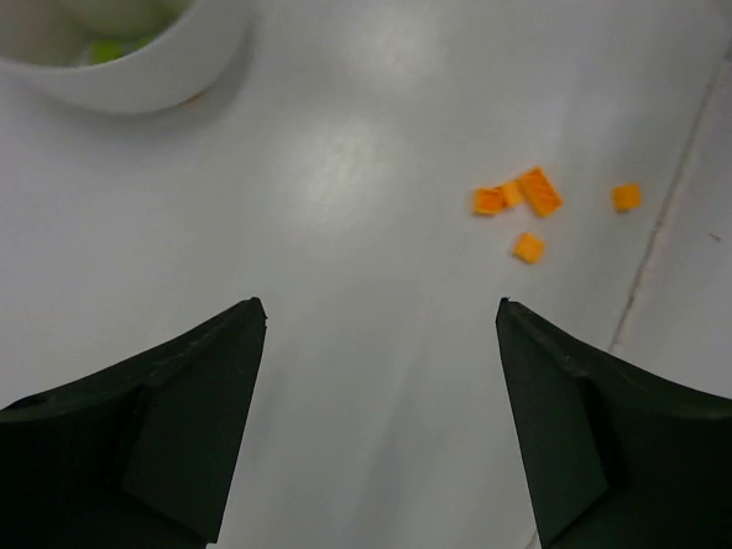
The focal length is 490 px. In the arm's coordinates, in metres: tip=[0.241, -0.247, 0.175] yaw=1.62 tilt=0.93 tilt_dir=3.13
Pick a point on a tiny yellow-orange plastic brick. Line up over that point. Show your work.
Tiny yellow-orange plastic brick: pixel (537, 187)
Spot straight below the gripper: (368, 296)
Offset right in the image ~ 0.113 m
Offset up in the image ~ 0.071 m
Image right, in the arm's axes = (cos(yaw), sin(yaw)) = (cos(1.62), sin(1.62)) = (-0.049, 0.999)
Image up, in the arm's axes = (-sin(yaw), cos(yaw)) = (-0.999, -0.049)
Move = offset right * image right + offset up * image up = 0.113 * (-0.049, 0.999) + 0.071 * (-0.999, -0.049) = (-0.076, 0.109) m
Goal = tip + move = (0.241, -0.247) + (-0.076, 0.109) = (0.165, -0.138) m
Length of the move = sqrt((-0.076)**2 + 0.109**2) = 0.133 m
Lined up already (within 0.02 m)? 0.133 >= 0.02, so no
